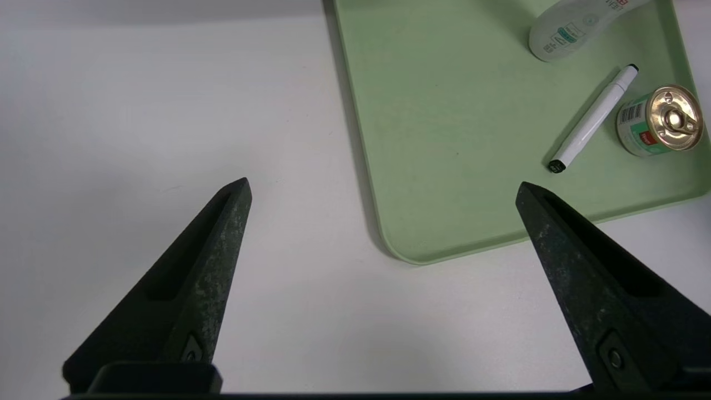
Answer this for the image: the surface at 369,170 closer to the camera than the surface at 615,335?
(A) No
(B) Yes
(A)
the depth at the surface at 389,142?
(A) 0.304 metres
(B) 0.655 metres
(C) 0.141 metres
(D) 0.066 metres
(A)
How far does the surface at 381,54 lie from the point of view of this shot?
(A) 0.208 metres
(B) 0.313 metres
(B)
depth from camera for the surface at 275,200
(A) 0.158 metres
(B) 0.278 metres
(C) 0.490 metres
(B)
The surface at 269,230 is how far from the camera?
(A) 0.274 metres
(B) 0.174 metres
(A)
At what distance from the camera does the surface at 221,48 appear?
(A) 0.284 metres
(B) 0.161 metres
(A)
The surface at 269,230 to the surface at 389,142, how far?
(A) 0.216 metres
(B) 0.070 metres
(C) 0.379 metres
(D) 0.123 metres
(D)
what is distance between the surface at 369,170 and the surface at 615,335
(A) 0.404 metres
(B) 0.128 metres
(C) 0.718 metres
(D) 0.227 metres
(D)
